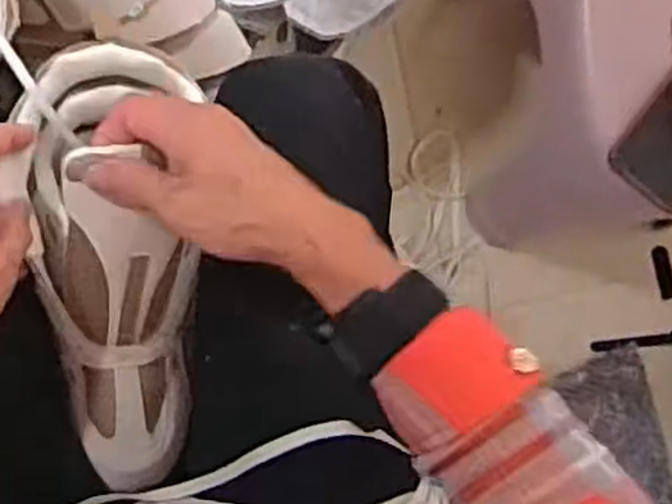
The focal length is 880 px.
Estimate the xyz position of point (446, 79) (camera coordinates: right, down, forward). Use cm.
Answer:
(10.8, -17.5, 96.7)

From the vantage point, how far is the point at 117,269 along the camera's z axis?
0.458 metres

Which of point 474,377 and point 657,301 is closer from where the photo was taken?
point 474,377

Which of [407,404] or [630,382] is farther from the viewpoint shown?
[630,382]

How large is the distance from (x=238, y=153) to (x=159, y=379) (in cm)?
15.7

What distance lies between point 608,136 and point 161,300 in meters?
0.457

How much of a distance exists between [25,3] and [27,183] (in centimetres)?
14.8

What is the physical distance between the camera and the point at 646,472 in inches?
37.50

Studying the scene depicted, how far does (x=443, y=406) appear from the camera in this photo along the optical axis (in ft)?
1.296

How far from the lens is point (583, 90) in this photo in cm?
80.5

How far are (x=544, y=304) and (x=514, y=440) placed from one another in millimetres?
593

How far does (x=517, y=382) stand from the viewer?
15.39 inches

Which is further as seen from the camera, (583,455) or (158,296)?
(158,296)

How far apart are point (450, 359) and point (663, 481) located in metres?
0.659

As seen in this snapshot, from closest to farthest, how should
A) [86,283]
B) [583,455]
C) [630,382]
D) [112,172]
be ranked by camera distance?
[583,455]
[112,172]
[86,283]
[630,382]

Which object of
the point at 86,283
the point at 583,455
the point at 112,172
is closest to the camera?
the point at 583,455

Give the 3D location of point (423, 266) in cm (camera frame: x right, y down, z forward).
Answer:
(8.6, 1.7, 94.1)

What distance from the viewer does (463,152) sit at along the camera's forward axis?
3.168 feet

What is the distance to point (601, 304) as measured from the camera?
3.264 feet

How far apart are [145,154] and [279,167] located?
0.069 meters

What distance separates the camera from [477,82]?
0.978 metres

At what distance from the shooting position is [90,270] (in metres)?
0.468

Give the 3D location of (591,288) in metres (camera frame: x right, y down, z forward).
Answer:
(0.260, 0.042, 0.983)
